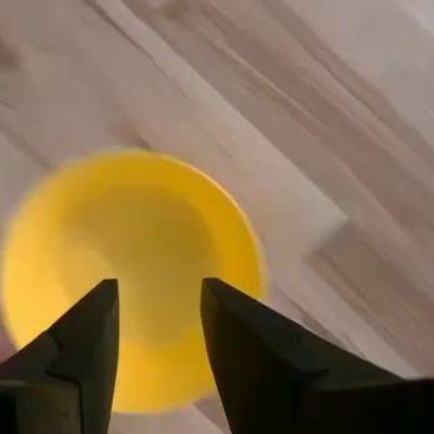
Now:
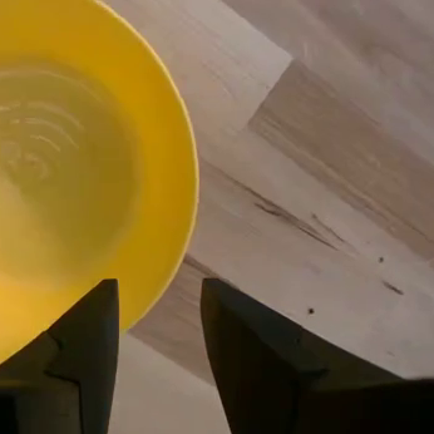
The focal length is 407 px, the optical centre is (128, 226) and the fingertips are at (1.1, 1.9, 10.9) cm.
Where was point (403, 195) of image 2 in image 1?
[413, 325]
